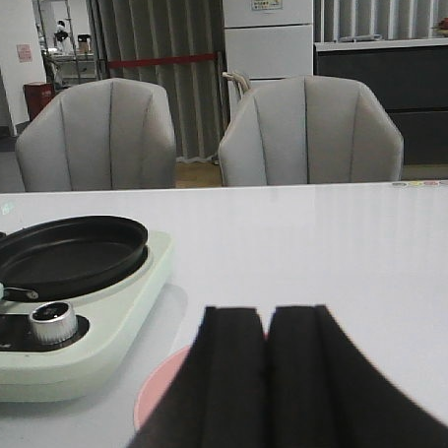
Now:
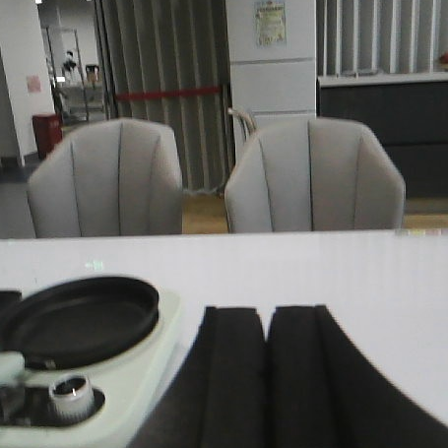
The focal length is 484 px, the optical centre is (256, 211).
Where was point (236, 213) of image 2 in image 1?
[230, 170]
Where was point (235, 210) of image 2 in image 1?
[229, 167]
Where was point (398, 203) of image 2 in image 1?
[396, 159]
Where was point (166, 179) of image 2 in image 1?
[159, 138]
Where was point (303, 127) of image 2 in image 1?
[299, 84]
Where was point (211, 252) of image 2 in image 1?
[203, 203]
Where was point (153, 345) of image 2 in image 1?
[141, 277]
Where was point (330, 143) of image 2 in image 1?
[326, 99]
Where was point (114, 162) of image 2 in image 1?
[105, 122]
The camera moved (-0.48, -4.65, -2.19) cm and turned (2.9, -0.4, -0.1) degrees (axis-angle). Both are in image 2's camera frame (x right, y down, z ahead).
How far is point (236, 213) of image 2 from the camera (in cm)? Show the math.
Match in image 1: (230, 170)
Lens distortion: small
Without the rotation = (230, 170) rotated by (-2.9, 0.4, 0.1) degrees = (234, 195)
Shift in y = 195 - 213 = -18 px
Pixels from centre = 195 - 211 = -16 px
Depth = (focal length * move down - pixels from centre * move ahead) / shift = (484 * (-4.65) - (-16) * (-2.19)) / (-18) = (-2250.6 - 35.04) / (-18) = -2285.64 / (-18) = 127.0 cm
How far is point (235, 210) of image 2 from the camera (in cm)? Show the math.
Match in image 1: (229, 167)
Lens distortion: small
Without the rotation = (229, 167) rotated by (-2.9, 0.4, 0.1) degrees = (233, 192)
Shift in y = 192 - 210 = -18 px
Pixels from centre = 192 - 211 = -19 px
Depth = (focal length * move down - pixels from centre * move ahead) / shift = (484 * (-4.65) - (-19) * (-2.19)) / (-18) = (-2250.6 - 41.61) / (-18) = -2292.21 / (-18) = 127.3 cm
